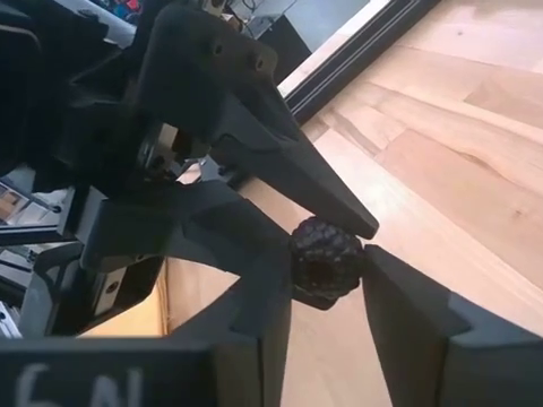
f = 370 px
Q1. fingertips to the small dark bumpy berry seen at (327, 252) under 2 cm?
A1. Yes

